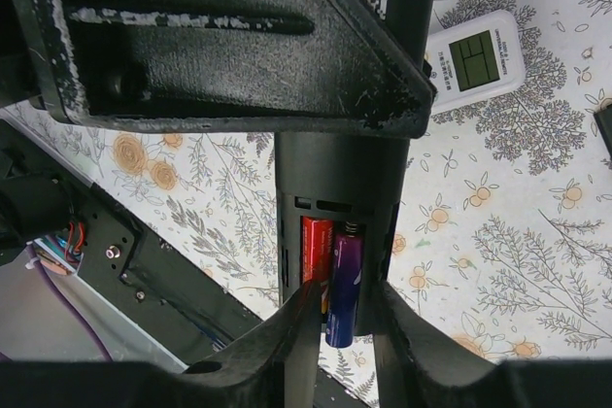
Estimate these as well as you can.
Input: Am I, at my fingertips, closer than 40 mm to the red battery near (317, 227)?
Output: yes
